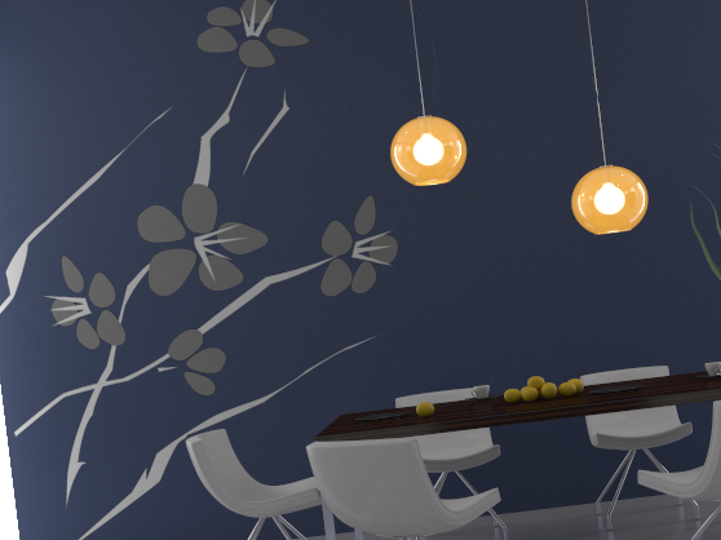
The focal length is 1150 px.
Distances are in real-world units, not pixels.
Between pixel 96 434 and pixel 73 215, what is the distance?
4.37ft

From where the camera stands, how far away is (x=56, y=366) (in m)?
7.08

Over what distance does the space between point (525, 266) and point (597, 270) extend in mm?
438

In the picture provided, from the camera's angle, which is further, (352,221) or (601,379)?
(352,221)

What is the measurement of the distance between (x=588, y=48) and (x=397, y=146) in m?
2.12

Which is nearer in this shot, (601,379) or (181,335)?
(601,379)

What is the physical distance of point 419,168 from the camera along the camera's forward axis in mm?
5278

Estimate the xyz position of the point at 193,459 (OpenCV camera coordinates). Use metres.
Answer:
(-0.76, 0.87, 5.29)

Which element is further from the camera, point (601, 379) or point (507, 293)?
point (507, 293)

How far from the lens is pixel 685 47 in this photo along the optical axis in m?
6.84

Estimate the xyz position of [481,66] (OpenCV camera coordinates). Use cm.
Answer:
(73, -122, 694)

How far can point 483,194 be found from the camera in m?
6.91

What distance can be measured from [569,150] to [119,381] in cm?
305

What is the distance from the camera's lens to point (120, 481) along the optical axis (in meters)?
7.02

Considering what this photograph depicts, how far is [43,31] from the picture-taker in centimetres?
717

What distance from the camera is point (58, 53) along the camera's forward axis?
716cm

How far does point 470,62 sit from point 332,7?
895mm

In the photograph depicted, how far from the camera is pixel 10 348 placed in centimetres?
711

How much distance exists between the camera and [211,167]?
705 centimetres

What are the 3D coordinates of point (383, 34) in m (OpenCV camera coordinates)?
(0.14, -1.42, 7.00)

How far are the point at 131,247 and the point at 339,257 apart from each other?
1254 millimetres
